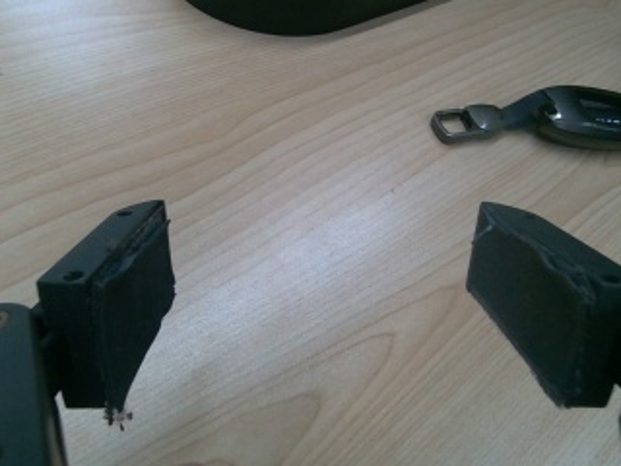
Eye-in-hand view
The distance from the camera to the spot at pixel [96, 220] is 0.170 m.
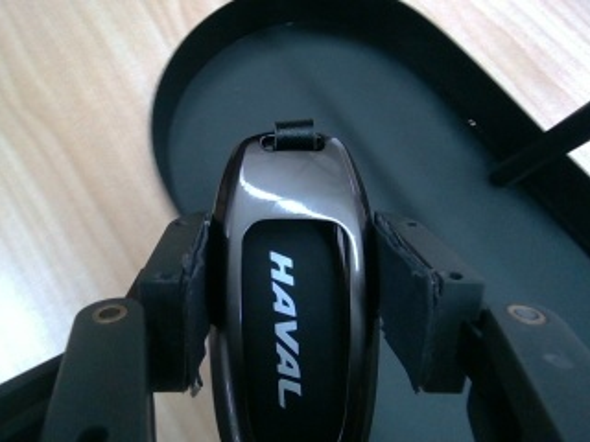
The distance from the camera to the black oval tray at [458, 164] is 0.212 m.
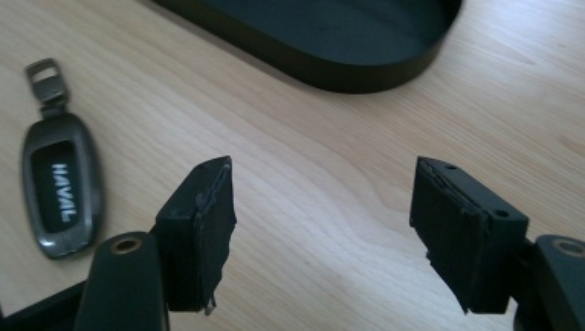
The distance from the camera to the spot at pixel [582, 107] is 0.224 m.
